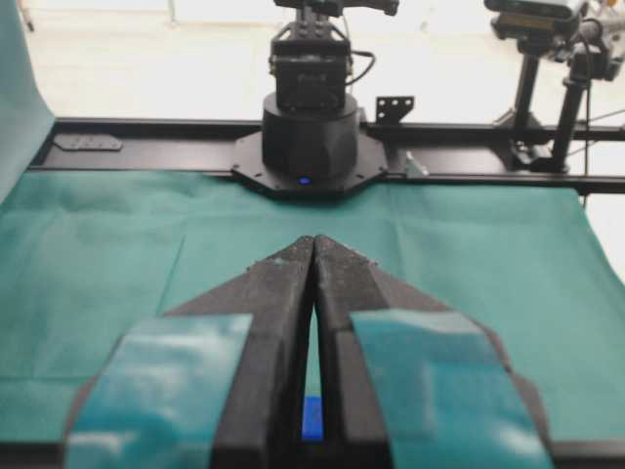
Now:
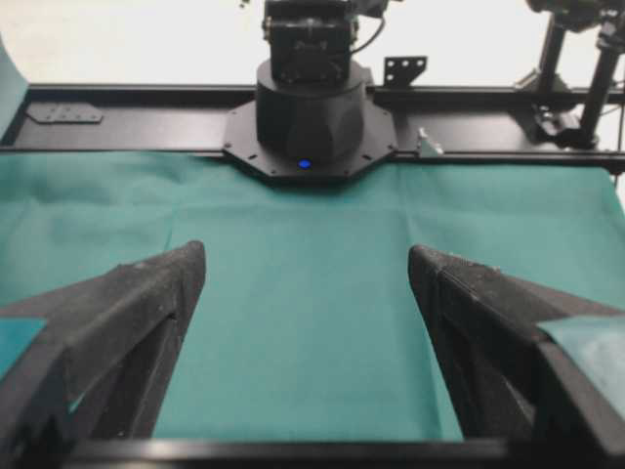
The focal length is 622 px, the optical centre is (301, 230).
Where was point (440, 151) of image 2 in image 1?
[426, 173]
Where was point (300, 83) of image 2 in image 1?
[301, 110]
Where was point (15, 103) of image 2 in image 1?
[44, 132]
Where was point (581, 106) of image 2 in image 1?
[552, 141]
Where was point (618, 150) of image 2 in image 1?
[586, 174]
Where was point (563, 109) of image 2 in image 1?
[537, 143]
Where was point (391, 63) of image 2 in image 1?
[382, 103]
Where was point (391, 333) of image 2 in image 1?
hidden
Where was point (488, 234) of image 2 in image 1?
[468, 240]
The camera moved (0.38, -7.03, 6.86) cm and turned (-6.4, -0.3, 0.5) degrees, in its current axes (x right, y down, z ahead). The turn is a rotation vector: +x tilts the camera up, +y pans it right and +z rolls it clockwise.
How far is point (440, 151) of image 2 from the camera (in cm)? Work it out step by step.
Same point in image 1: (426, 173)
Lens distortion: small
Corrected for the turn = (426, 173) rotated by (6.4, 0.3, -0.5) degrees = (431, 101)
Shift in y = 101 - 151 = -50 px
Pixels from centre = 101 - 230 = -129 px
Depth = (focal length * move down - pixels from centre * move ahead) / shift = (622 * (-7.03) - (-129) * 6.86) / (-50) = (-4372.66 - (-884.94)) / (-50) = -3487.72 / (-50) = 69.8 cm
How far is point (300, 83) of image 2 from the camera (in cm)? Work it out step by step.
Same point in image 1: (301, 110)
Lens distortion: small
Corrected for the turn = (301, 110) rotated by (6.4, 0.3, -0.5) degrees = (303, 36)
Shift in y = 36 - 83 = -47 px
Pixels from centre = 36 - 230 = -194 px
Depth = (focal length * move down - pixels from centre * move ahead) / shift = (622 * (-7.03) - (-194) * 6.86) / (-47) = (-4372.66 - (-1330.84)) / (-47) = -3041.82 / (-47) = 64.7 cm
